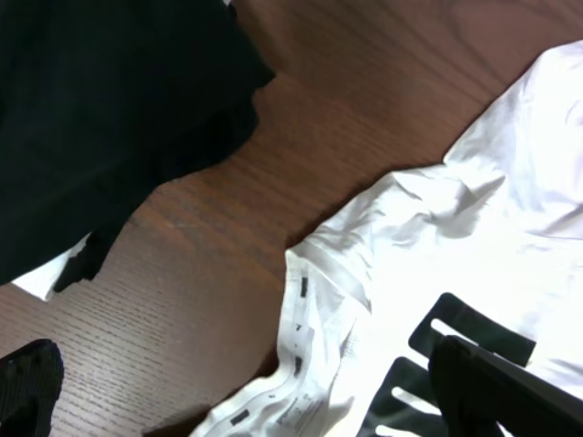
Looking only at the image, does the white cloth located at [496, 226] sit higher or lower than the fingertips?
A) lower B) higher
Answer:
B
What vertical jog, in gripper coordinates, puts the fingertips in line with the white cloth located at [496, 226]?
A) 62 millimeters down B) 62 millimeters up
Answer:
A
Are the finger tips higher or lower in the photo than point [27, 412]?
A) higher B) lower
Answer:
A
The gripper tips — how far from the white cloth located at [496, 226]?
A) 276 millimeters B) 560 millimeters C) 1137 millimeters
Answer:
A
